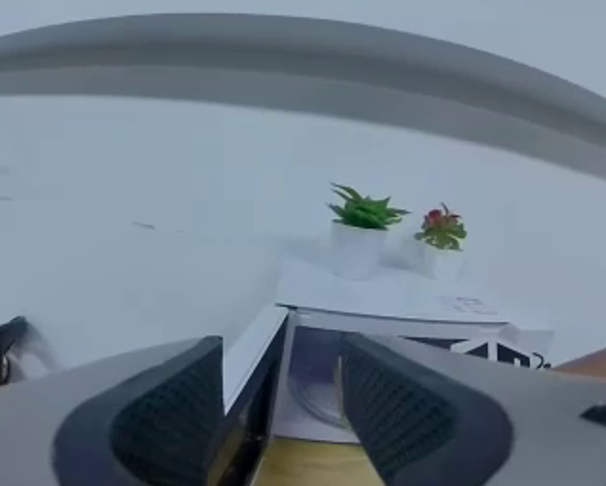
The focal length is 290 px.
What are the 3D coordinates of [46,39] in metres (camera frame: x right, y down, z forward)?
(-0.764, -0.581, 0.533)

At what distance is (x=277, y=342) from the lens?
13.45 inches

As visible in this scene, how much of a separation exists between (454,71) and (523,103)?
0.241m

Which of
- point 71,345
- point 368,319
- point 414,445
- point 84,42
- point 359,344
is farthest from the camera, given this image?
point 71,345

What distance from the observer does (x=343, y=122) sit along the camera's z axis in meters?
0.649

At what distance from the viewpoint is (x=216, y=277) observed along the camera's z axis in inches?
28.37

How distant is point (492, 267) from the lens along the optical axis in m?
0.710

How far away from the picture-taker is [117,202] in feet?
2.277

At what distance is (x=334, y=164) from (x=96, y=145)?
669 millimetres

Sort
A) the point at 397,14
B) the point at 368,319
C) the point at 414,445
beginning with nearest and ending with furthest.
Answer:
the point at 414,445
the point at 368,319
the point at 397,14

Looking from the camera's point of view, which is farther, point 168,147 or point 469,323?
point 168,147

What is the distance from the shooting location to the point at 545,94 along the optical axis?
0.557 m

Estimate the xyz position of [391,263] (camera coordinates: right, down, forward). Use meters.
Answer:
(0.214, 0.053, 0.690)

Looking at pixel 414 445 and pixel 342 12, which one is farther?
pixel 342 12

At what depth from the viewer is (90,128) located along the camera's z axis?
0.661 metres

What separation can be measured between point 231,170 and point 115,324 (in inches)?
22.72

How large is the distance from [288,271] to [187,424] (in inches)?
17.78

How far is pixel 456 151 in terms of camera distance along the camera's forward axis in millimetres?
655

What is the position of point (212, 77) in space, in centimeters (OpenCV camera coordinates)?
(-23.1, -42.0, 63.4)

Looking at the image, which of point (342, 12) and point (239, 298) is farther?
point (239, 298)

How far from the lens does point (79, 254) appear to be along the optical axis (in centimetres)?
72.3

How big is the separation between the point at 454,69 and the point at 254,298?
0.752 metres

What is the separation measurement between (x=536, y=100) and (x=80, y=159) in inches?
51.06
